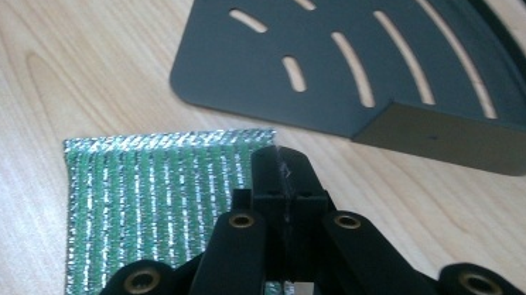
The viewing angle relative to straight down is 26 degrees.
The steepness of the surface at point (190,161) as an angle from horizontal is 5 degrees.
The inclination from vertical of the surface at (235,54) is 90 degrees.
